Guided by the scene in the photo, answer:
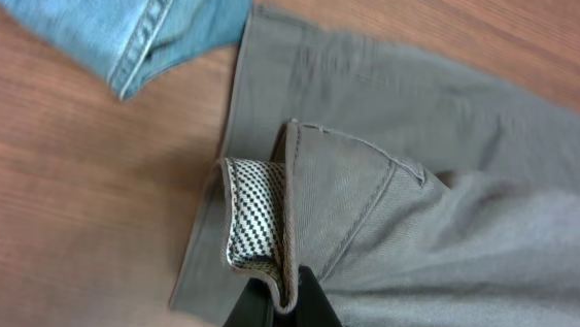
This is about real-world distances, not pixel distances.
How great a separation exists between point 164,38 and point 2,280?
0.181m

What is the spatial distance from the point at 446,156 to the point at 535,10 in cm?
16.0

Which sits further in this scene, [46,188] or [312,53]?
[312,53]

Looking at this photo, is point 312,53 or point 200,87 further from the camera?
point 312,53

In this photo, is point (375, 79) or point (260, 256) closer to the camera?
point (260, 256)

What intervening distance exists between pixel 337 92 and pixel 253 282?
20.4cm

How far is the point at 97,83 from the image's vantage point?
21.9 centimetres

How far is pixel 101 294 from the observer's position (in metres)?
0.220

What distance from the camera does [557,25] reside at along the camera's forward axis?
1.032 feet

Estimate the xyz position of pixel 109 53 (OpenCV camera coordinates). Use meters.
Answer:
(-0.096, -0.059, 0.176)

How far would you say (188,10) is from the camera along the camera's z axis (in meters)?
0.194

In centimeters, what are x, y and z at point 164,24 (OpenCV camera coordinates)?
(-6.9, -7.7, 18.3)

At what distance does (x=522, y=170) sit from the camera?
0.317m

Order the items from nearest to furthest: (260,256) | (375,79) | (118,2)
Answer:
1. (260,256)
2. (118,2)
3. (375,79)

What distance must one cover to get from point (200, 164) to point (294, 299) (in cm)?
17.7

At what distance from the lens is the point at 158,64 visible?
0.211 metres

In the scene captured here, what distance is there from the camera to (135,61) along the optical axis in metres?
0.182

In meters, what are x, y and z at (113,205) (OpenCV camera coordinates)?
(-0.118, 0.028, 0.222)

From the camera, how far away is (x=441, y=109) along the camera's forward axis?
11.73 inches

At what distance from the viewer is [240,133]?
9.55 inches

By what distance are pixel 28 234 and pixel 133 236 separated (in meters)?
0.063

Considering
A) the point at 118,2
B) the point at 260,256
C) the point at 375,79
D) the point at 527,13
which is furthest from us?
the point at 527,13

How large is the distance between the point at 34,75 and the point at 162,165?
3.83 inches
